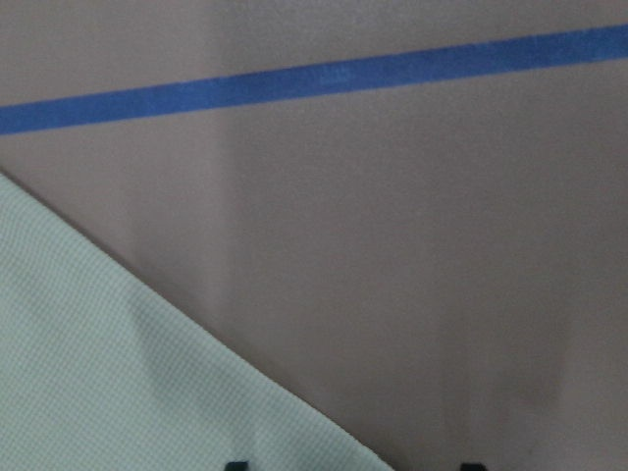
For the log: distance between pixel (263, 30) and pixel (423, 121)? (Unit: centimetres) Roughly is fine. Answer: About 6 centimetres.
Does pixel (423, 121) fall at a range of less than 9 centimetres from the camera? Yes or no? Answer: No.
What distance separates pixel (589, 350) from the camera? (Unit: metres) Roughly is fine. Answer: Roughly 0.15 metres.
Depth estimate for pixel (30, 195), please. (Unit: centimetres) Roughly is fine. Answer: It's about 16 centimetres away.
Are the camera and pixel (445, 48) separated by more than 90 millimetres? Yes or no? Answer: Yes.
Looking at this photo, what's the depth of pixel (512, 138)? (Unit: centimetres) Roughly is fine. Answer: 14 centimetres, roughly.
